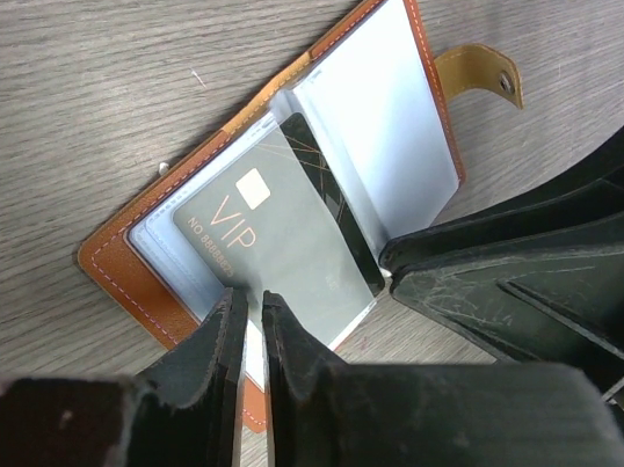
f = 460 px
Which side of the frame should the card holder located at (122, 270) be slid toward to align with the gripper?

Right

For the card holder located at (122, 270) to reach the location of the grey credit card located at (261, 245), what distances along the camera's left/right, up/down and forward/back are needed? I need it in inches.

Right: 1.6 inches, then up: 0.3 inches, then forward: 0.8 inches

